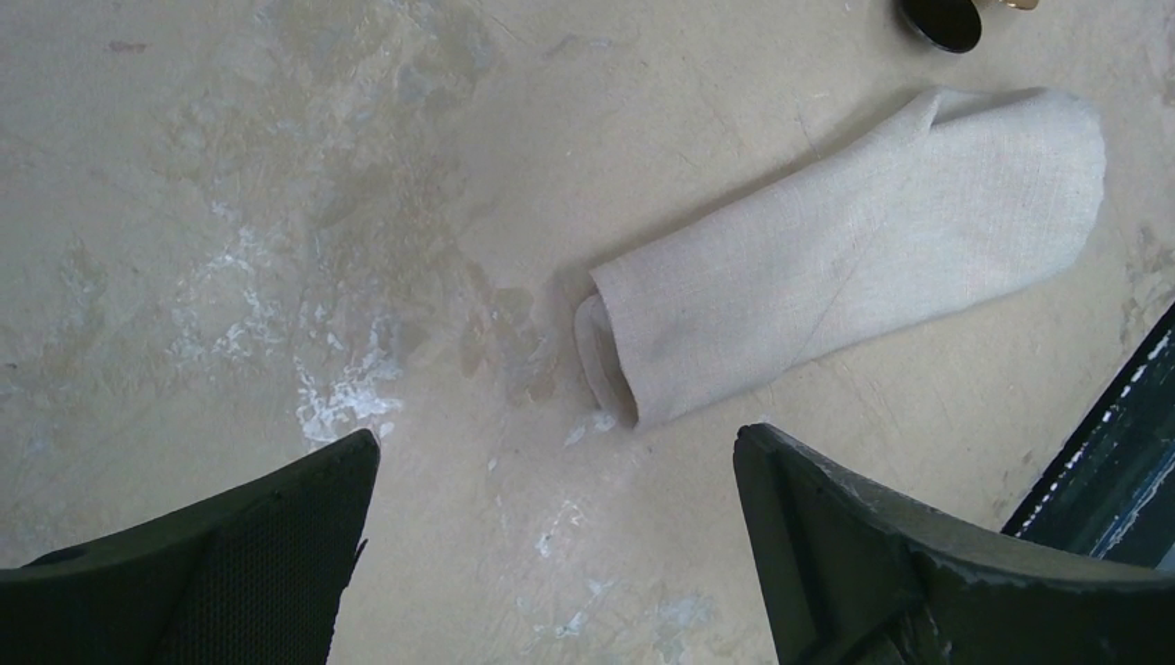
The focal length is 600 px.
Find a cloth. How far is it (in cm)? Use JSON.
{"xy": [940, 215], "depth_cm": 30.7}
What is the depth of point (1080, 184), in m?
0.29
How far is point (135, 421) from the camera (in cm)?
25.1
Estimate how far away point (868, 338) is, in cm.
32.1
